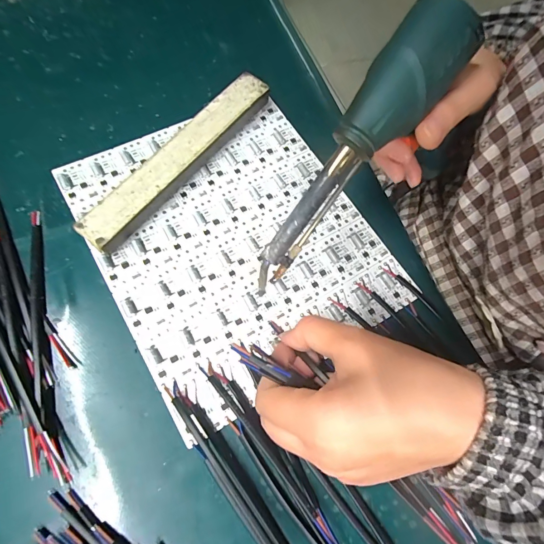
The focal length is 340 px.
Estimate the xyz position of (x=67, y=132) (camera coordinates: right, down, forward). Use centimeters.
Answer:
(-17.7, -12.1, 29.1)

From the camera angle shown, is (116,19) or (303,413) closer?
(303,413)

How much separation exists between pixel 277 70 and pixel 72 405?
37.4 cm

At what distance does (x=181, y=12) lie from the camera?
36.0cm

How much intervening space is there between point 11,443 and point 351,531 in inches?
8.58

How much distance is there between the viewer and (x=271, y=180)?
0.959 ft

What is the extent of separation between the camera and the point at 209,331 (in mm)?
243

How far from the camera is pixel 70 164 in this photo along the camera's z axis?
27.6cm

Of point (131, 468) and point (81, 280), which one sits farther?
point (81, 280)

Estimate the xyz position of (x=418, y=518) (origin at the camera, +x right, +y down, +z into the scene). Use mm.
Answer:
(92, 155, 211)

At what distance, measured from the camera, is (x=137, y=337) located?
0.773 feet

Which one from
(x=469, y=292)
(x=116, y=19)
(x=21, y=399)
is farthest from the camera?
(x=116, y=19)

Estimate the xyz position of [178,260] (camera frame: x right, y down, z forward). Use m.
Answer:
(-0.072, -0.009, 0.259)

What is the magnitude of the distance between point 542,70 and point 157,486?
0.33 meters

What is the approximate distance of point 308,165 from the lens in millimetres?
302

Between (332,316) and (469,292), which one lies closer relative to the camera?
(332,316)

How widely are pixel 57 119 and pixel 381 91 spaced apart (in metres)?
0.27

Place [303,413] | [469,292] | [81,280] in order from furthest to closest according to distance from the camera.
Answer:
[469,292] → [81,280] → [303,413]

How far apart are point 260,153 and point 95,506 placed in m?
0.28

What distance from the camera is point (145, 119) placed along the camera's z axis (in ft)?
0.99

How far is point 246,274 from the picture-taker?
0.856 feet

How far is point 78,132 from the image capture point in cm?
29.2

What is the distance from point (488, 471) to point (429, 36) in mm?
221
